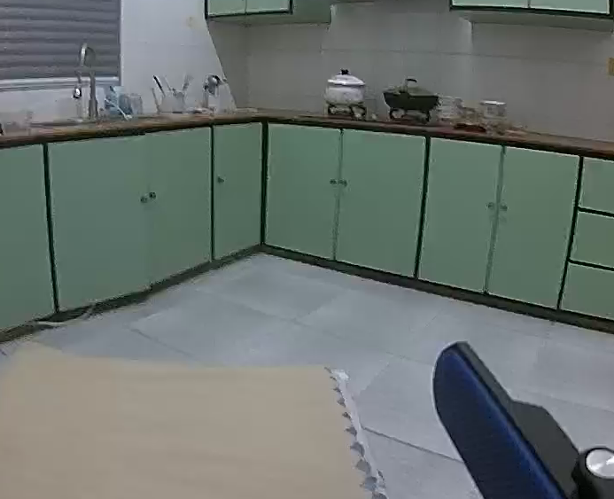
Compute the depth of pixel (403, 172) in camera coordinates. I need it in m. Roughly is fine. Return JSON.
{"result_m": 2.6}
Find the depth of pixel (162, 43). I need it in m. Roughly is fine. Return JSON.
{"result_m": 2.9}
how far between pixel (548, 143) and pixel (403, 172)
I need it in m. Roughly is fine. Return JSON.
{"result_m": 0.7}
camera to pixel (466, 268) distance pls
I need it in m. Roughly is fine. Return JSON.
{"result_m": 2.5}
